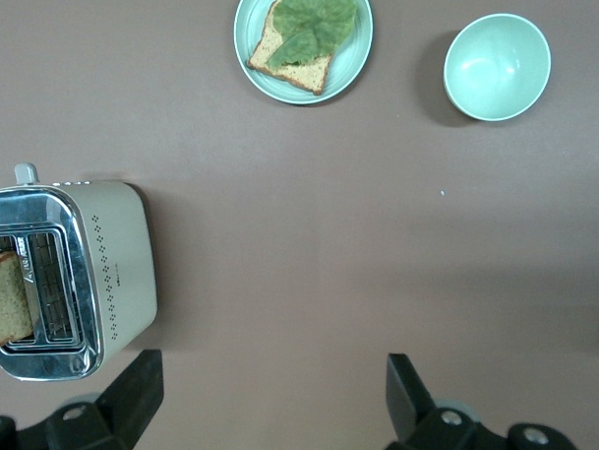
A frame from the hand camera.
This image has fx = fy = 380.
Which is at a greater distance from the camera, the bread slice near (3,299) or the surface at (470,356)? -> The surface at (470,356)
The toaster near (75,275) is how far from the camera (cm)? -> About 46.6 cm
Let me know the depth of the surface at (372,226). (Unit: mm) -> About 598 mm
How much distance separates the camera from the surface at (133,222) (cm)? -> About 57.1 cm
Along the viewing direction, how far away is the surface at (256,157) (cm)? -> About 59.9 cm
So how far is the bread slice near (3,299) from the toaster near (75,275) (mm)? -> About 88 mm
